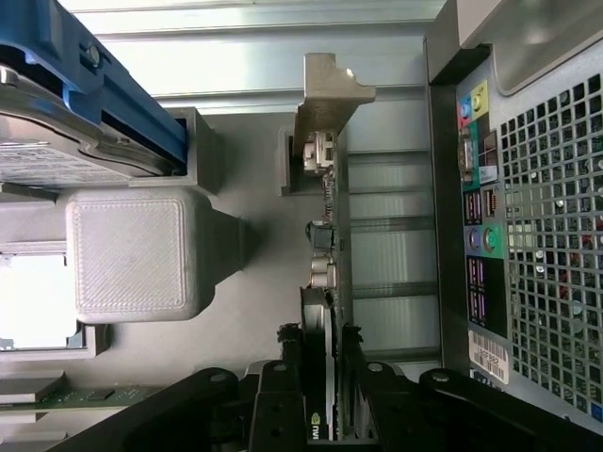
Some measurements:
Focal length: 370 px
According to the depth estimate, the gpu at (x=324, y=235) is 16.0cm from the camera.
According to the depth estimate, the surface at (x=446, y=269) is 20.7cm from the camera.
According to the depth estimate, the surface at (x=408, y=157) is 22.4cm from the camera.
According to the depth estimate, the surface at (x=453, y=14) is 17.5cm from the camera.
